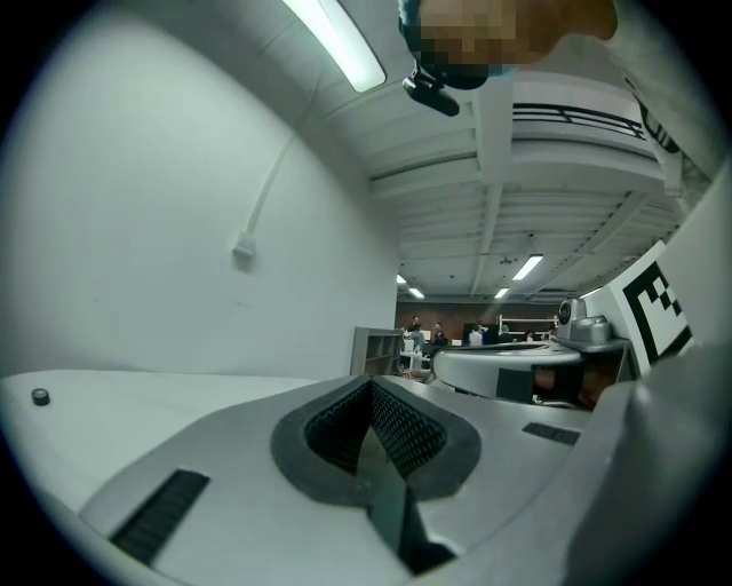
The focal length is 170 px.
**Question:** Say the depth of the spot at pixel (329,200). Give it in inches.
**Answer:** 46.0

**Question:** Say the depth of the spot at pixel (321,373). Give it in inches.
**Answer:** 44.3

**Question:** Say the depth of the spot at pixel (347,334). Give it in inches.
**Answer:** 54.5

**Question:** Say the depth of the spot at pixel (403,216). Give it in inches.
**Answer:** 90.7

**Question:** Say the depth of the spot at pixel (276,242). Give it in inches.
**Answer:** 32.5

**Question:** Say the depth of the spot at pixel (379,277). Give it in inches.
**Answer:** 75.0

